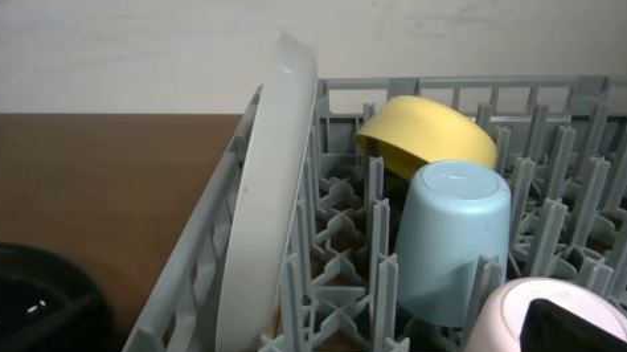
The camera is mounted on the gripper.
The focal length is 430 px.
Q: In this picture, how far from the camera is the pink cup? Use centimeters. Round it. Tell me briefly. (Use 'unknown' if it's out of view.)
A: Along the camera's viewing axis, the pink cup is 17 cm out.
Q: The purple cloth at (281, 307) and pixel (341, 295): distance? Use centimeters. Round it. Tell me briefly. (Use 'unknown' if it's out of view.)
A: unknown
